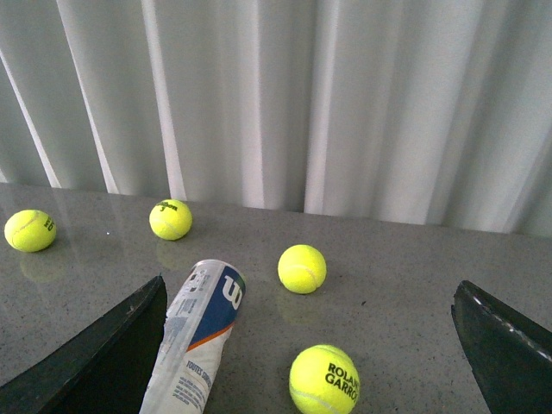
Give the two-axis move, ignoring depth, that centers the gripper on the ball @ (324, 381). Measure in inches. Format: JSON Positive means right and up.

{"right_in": 1.4, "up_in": -8.9}

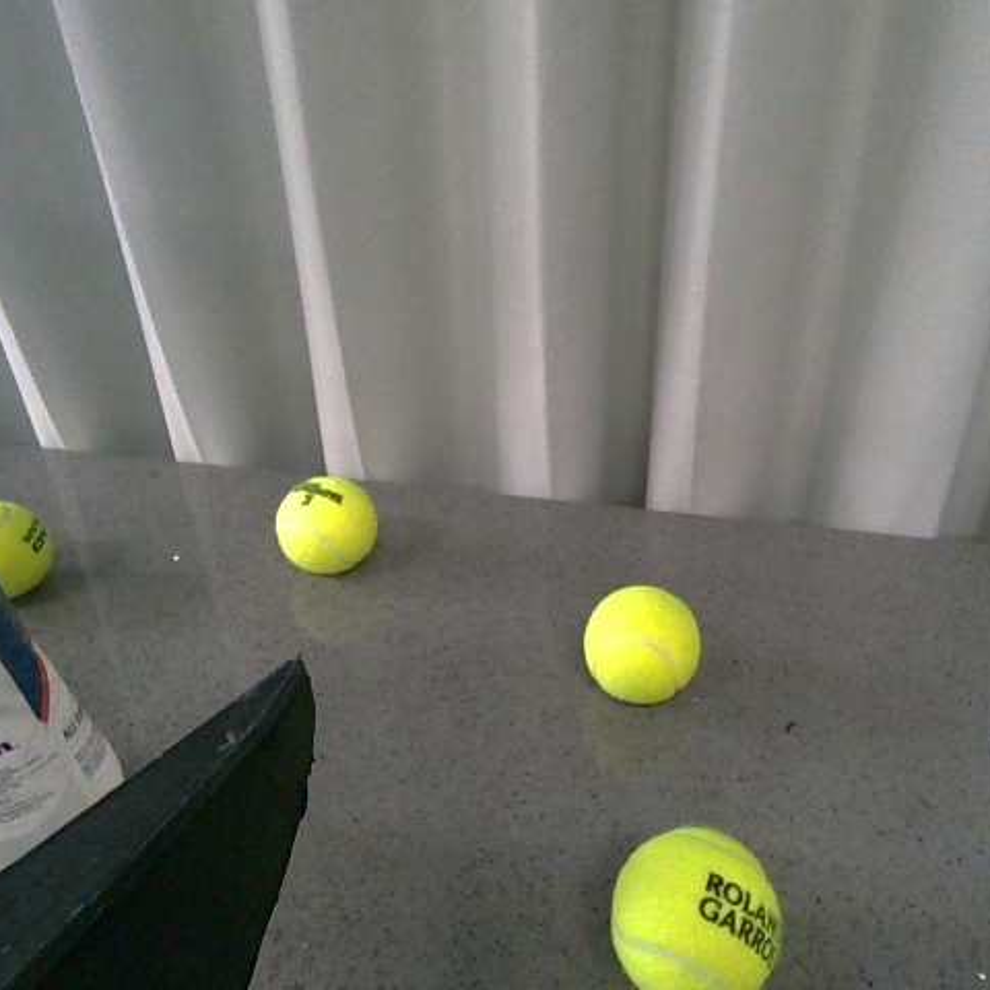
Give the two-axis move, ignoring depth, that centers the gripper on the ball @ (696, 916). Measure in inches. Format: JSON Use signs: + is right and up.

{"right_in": 1.5, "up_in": -8.8}

